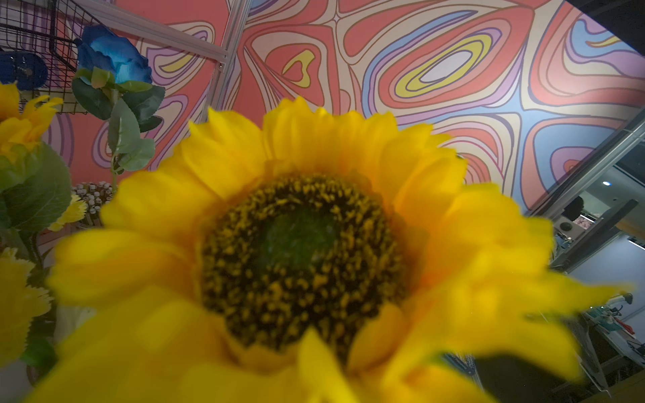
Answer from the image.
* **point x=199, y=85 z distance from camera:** 68 cm
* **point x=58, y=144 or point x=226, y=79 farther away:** point x=226, y=79
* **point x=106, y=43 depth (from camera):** 24 cm
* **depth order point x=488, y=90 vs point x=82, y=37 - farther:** point x=488, y=90
